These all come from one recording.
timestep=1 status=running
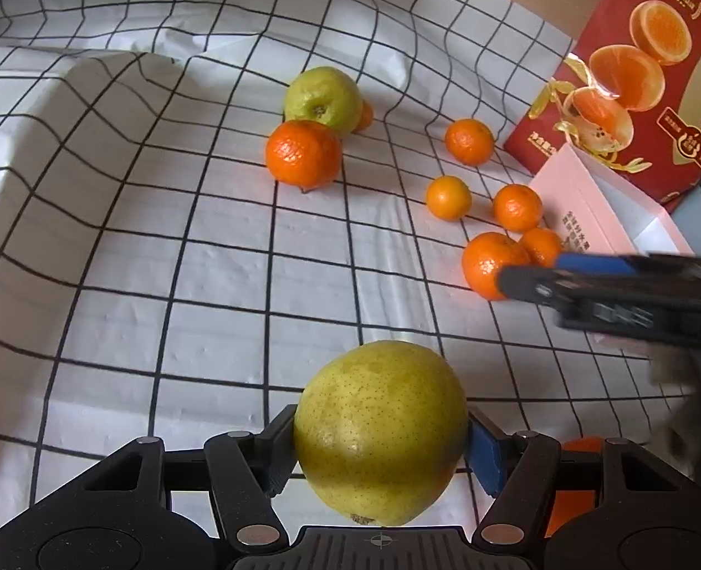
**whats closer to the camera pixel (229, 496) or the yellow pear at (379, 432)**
pixel (229, 496)

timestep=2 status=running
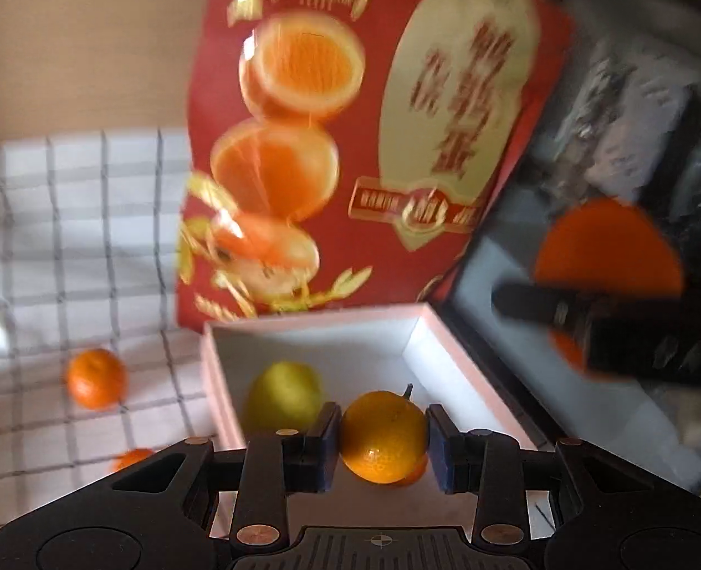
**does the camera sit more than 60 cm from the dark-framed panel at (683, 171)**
no

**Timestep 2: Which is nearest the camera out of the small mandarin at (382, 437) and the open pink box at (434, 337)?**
the small mandarin

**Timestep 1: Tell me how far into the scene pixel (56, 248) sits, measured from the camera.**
approx. 16.6 cm

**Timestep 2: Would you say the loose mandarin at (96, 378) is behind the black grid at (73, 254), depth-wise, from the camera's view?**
no

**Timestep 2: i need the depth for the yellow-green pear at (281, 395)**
approx. 26.2 cm

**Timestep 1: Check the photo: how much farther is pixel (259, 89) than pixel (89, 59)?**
approx. 10.4 cm

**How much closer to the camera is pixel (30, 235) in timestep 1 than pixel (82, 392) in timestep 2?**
8.9 cm

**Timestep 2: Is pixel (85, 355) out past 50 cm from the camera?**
no

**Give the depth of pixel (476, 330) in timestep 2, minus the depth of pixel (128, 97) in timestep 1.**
17.6 cm

